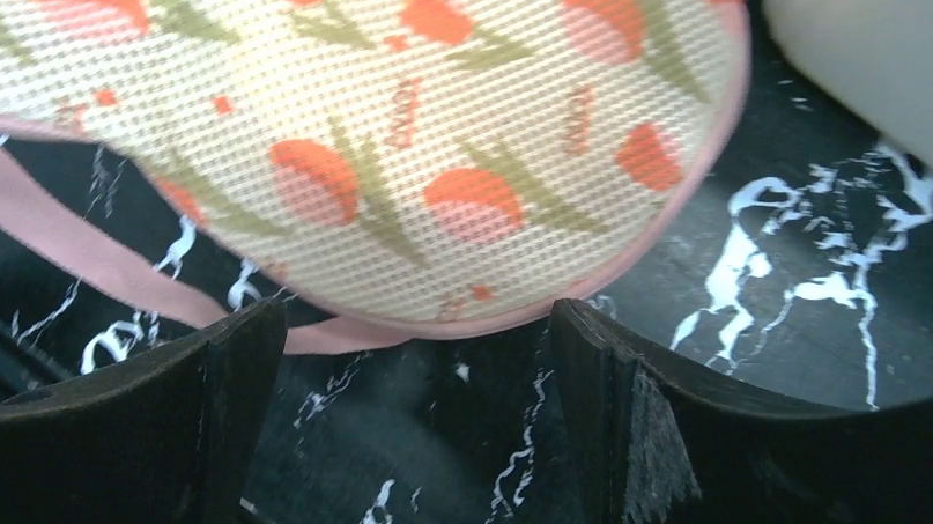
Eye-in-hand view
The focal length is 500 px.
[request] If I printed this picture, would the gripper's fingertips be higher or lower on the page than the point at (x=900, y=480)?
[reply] Higher.
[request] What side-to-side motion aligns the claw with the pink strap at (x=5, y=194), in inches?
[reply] Left 7.4 in.
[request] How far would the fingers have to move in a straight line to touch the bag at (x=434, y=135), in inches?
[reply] 2.0 in.
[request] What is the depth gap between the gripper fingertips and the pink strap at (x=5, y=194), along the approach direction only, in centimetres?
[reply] 8.4 cm.
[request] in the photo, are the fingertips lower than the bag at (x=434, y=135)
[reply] Yes.
